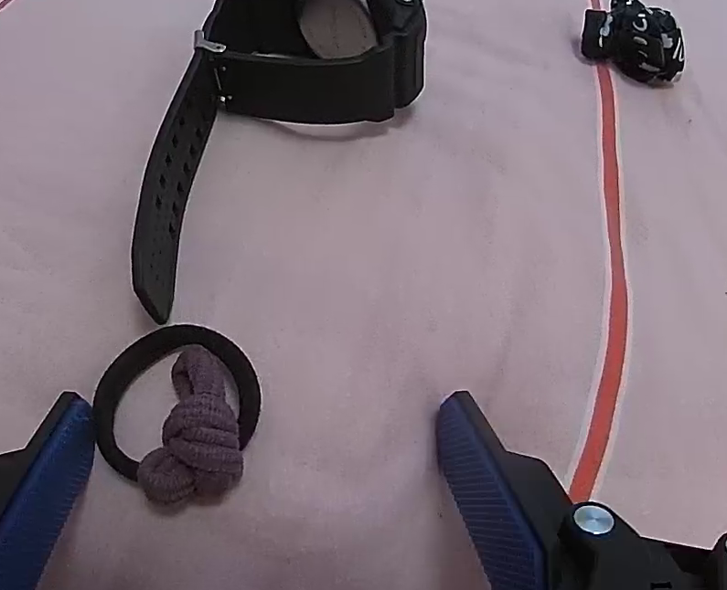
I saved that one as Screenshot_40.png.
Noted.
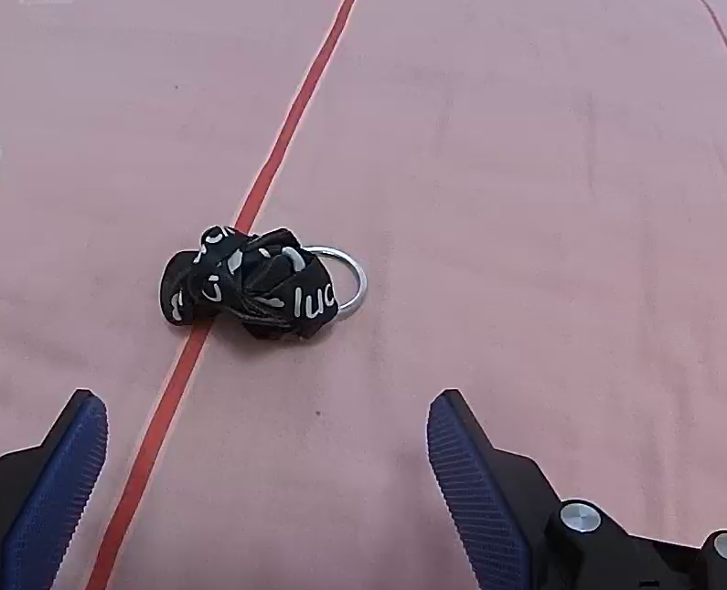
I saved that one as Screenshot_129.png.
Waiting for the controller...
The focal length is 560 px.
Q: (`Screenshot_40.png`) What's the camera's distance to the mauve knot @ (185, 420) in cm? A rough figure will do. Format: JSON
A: {"result_cm": 10}
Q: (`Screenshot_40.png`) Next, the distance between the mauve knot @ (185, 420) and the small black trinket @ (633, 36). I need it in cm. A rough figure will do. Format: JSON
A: {"result_cm": 22}
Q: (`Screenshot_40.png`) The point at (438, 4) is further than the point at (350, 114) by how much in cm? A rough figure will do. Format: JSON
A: {"result_cm": 6}
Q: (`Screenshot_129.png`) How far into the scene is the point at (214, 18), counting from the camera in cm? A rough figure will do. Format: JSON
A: {"result_cm": 26}
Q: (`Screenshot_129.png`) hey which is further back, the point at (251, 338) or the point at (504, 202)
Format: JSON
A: {"result": "point at (504, 202)"}
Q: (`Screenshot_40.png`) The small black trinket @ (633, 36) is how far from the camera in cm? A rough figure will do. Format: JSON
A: {"result_cm": 20}
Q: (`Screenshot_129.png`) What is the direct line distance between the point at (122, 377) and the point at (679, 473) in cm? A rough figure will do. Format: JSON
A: {"result_cm": 18}
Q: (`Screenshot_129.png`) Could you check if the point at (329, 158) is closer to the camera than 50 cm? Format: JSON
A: {"result": true}
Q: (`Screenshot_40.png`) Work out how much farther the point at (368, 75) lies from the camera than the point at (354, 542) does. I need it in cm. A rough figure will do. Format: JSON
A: {"result_cm": 4}
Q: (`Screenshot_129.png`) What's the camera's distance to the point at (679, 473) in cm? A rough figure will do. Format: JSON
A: {"result_cm": 15}
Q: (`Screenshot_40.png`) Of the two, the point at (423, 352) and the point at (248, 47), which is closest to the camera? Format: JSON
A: {"result": "point at (423, 352)"}
